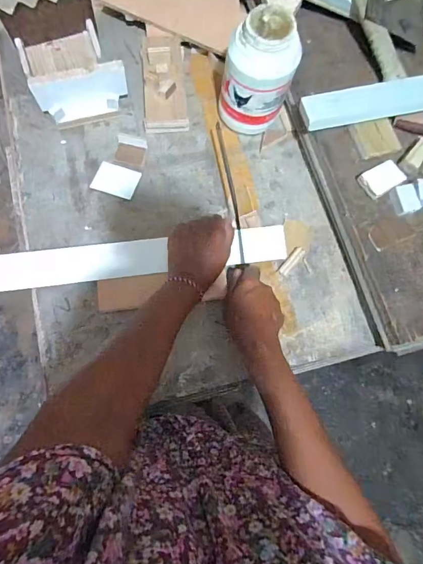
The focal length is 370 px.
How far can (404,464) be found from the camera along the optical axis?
1.34m

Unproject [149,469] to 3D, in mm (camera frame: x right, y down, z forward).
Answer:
(-51, 152, 306)

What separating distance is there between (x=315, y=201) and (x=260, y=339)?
0.27 meters

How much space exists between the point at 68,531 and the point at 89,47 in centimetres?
63.1

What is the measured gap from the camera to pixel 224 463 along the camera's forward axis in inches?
13.61

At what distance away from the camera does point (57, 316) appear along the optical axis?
501mm

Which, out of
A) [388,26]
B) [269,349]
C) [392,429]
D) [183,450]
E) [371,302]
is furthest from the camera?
[392,429]

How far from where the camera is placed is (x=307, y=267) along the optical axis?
0.55 meters

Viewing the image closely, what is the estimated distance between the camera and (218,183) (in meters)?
0.57

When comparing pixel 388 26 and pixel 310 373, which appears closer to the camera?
pixel 388 26

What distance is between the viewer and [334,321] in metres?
0.53

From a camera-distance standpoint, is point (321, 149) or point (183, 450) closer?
point (183, 450)

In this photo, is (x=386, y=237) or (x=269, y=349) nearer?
(x=269, y=349)

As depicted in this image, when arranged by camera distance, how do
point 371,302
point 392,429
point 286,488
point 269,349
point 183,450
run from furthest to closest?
point 392,429
point 371,302
point 269,349
point 183,450
point 286,488

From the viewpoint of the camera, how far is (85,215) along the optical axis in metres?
0.54

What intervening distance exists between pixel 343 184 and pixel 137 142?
0.31 meters

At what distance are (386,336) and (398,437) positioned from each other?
1.07m

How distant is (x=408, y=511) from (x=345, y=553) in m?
1.31

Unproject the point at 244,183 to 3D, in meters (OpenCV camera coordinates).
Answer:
(0.050, -0.154, 0.572)

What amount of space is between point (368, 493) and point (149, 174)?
1352 millimetres

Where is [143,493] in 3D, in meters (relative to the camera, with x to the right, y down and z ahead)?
(-0.051, 0.156, 0.280)

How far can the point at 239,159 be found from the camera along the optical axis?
577mm

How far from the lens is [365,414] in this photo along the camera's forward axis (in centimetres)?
138.6
